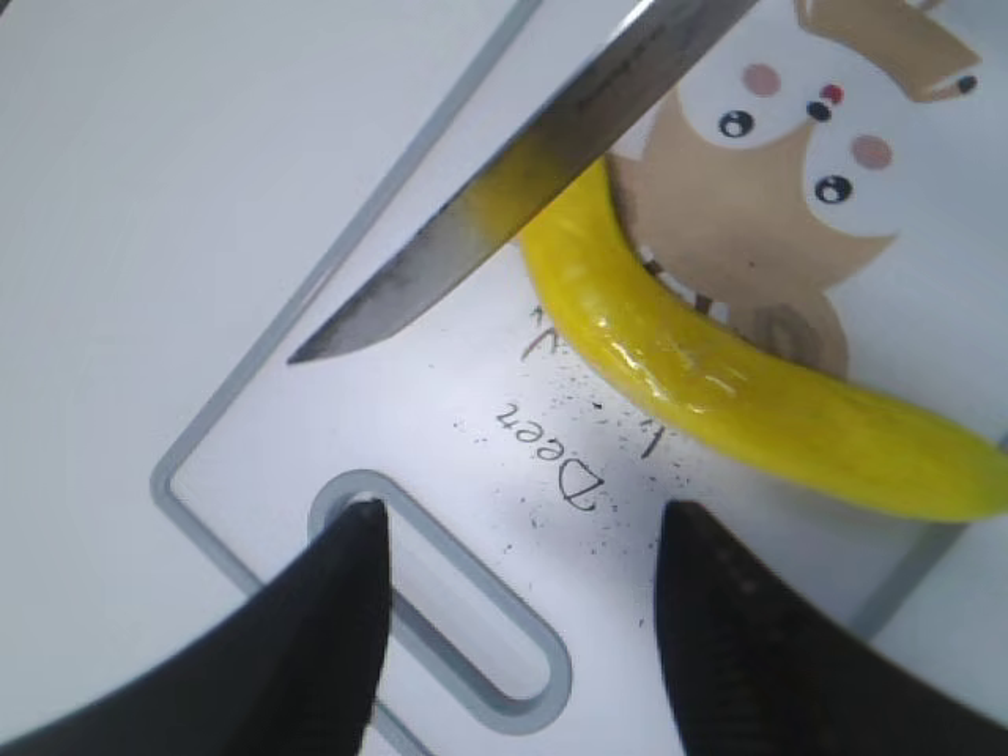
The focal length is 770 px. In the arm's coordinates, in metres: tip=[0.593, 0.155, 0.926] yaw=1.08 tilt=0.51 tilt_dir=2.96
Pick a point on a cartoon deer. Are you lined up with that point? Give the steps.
Cartoon deer: at (722, 203)
Spot straight below the gripper: (587, 501)
Error right in the image ≈ 0.046 m
Error up in the image ≈ 0.102 m
Image right, in the arm's axes = (cos(yaw), sin(yaw)) = (cos(1.08), sin(1.08)) = (0.471, 0.882)
Image up, in the arm's axes = (-sin(yaw), cos(yaw)) = (-0.882, 0.471)
Move = error right × image right + error up × image up = 0.046 × (0.471, 0.882) + 0.102 × (-0.882, 0.471) = (-0.068, 0.089) m
Goal = tip + move = (0.593, 0.155) + (-0.068, 0.089) = (0.525, 0.244) m
Distance to move = √((-0.068)² + 0.089²) = 0.112 m
Lined up (within 0.02 m)? 0.112 ≥ 0.02, so no
